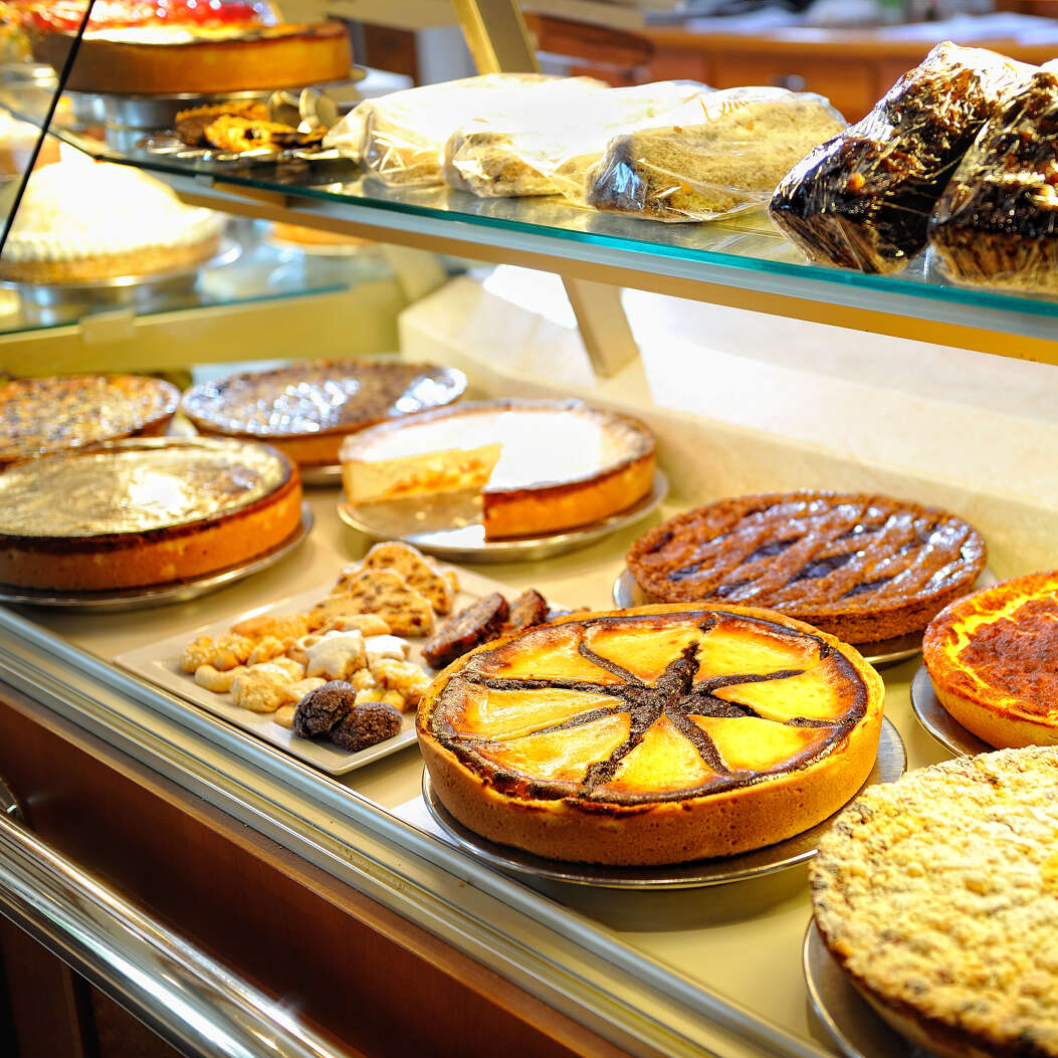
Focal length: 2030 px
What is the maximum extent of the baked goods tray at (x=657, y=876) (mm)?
~272 mm.
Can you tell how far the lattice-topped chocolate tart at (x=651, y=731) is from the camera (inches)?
~50.8 in.
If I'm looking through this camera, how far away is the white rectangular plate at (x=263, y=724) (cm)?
~142.0 cm.
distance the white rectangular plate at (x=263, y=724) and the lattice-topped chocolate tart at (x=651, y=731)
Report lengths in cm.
~30.5 cm.
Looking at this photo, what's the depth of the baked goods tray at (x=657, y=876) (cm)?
~120.7 cm.
